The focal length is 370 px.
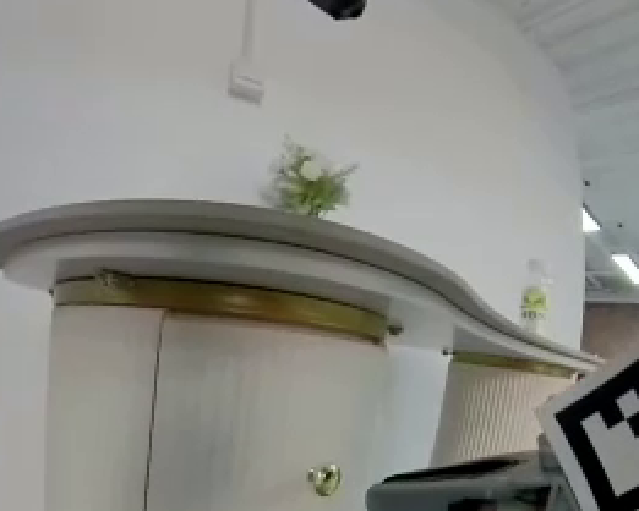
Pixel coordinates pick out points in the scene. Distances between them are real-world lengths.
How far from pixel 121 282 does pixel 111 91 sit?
0.703 m

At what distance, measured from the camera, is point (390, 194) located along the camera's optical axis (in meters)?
1.143

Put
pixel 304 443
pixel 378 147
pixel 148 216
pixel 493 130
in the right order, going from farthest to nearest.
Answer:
pixel 493 130 → pixel 378 147 → pixel 304 443 → pixel 148 216

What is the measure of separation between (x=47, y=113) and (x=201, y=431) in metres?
0.782

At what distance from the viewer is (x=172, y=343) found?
24.1 cm

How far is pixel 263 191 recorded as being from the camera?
91.1cm

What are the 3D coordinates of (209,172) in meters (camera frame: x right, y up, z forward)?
(-0.236, 0.195, 0.844)

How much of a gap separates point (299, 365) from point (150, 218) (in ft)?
0.485

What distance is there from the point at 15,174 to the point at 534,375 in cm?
111.1

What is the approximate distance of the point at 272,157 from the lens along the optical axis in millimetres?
945

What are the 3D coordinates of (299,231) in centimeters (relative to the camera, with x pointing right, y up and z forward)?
(-1.0, 1.3, 19.8)

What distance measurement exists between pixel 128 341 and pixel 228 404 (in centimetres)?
9.1

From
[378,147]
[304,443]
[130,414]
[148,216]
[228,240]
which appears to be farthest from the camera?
[378,147]

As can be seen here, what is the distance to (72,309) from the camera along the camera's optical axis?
0.888 feet

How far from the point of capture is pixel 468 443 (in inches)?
28.90

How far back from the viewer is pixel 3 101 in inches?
24.47

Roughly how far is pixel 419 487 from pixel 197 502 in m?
0.156

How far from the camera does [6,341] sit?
531 millimetres

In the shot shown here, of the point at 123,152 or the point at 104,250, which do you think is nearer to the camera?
the point at 104,250

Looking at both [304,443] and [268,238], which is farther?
[304,443]

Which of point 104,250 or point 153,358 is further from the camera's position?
point 153,358

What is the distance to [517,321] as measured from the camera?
1468mm

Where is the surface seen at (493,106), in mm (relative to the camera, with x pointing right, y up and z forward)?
(713, 625, 1601)
